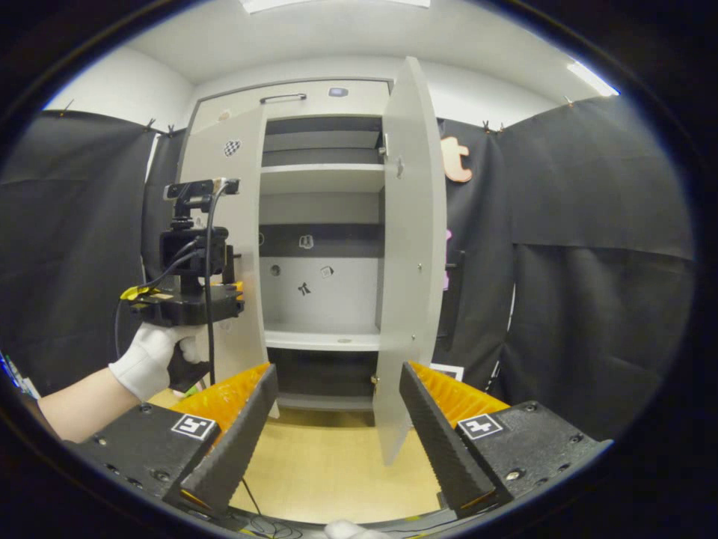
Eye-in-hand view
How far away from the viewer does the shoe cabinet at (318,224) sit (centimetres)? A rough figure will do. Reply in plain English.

Its depth is about 74 centimeters.

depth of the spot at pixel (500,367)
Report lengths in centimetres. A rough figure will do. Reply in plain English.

Maybe 108 centimeters.

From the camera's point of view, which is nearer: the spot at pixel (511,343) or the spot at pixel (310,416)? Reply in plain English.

The spot at pixel (310,416), by the look of it.

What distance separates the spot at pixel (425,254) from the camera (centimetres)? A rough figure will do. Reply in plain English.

25 centimeters, roughly.

